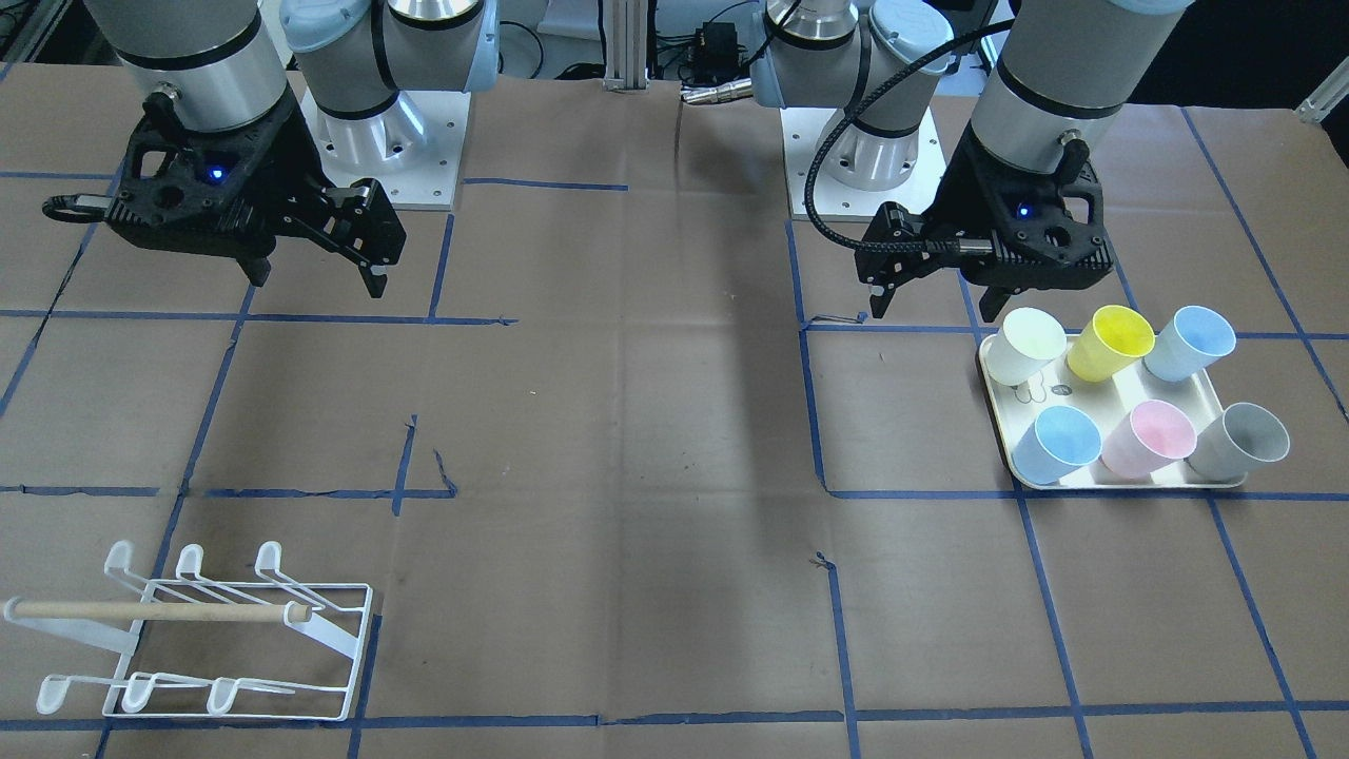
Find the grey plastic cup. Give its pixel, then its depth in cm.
(1246, 436), 88.1 cm
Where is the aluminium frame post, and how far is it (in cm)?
(625, 21), 109.0 cm
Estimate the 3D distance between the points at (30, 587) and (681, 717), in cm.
69.5
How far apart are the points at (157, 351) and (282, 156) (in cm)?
62.8
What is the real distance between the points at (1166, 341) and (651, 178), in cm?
72.7
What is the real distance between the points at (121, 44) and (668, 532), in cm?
63.3
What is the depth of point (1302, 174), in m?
1.181
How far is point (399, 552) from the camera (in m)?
0.806
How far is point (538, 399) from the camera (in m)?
0.908
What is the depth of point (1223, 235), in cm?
110.1
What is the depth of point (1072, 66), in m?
0.387
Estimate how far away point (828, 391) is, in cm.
93.8
